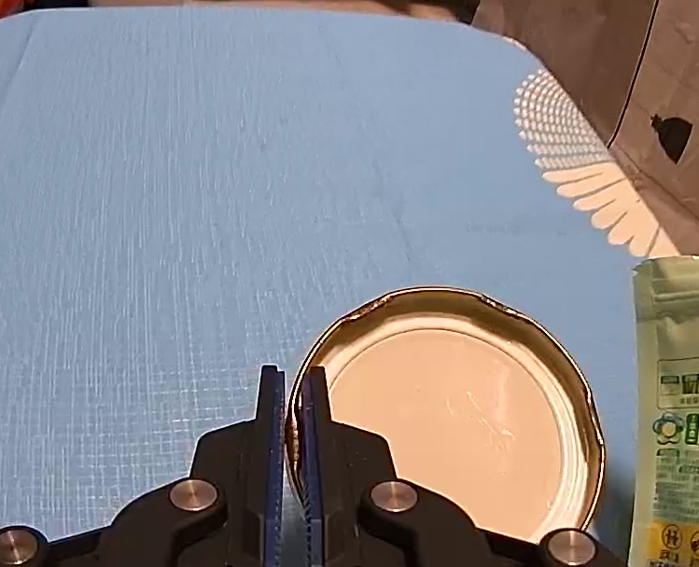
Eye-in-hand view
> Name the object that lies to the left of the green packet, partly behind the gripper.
a gold-rimmed jar lid
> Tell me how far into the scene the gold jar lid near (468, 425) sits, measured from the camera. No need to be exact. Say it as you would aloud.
one hundred thirty-seven millimetres
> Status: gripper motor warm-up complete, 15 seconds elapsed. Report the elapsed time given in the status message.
15 seconds
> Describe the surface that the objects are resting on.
a table with a blue cover
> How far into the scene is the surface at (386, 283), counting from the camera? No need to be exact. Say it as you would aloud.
two hundred sixty-one millimetres
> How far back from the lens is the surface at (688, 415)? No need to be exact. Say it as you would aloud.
one hundred sixty-one millimetres
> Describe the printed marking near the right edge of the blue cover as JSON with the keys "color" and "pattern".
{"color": "white", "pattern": "dots and petal shapes"}
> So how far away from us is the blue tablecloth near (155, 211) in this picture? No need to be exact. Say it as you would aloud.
two hundred sixty millimetres
